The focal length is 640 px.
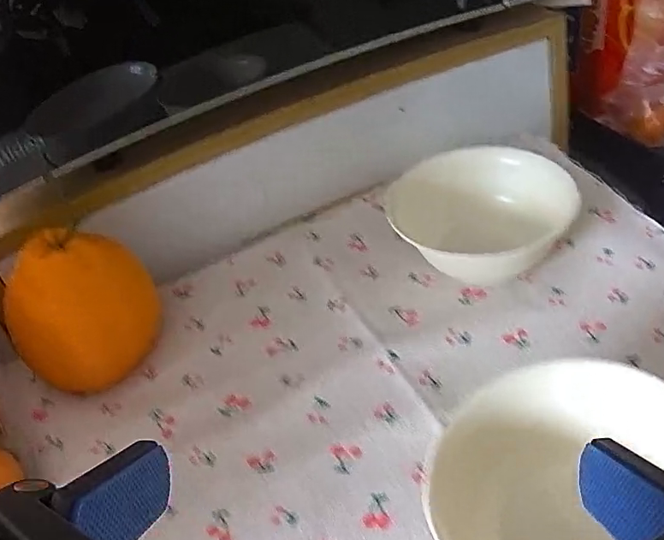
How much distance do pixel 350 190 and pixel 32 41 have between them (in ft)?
0.886

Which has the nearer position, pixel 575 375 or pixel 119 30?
pixel 575 375

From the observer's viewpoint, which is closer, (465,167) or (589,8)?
(465,167)

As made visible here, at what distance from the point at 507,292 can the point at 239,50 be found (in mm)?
220

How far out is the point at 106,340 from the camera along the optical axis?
35.6 centimetres

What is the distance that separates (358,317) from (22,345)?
0.209 m

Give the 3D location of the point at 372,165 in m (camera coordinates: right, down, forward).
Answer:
(0.032, -0.082, 0.499)

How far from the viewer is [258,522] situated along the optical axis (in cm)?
29.4

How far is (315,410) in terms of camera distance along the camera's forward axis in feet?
1.116

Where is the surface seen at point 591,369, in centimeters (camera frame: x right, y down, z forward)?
(11.1, 4.2, 25.6)

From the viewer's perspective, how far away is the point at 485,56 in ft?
1.609

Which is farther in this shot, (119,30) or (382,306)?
(382,306)

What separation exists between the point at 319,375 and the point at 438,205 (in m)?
0.147

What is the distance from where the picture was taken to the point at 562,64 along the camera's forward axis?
52.6 cm

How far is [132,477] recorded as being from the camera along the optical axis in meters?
0.113

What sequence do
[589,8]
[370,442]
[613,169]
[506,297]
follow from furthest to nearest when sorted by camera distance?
[613,169], [589,8], [506,297], [370,442]

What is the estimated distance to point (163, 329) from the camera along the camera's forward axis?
0.416 m

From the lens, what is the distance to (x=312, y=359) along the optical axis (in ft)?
1.212

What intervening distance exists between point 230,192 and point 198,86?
0.346 ft

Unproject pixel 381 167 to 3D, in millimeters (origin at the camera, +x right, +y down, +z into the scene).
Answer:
(39, -82, 501)

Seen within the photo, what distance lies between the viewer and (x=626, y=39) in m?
0.629

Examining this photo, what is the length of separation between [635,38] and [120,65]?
0.556 m

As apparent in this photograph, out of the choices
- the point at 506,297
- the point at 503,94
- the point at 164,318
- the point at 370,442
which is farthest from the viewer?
the point at 503,94
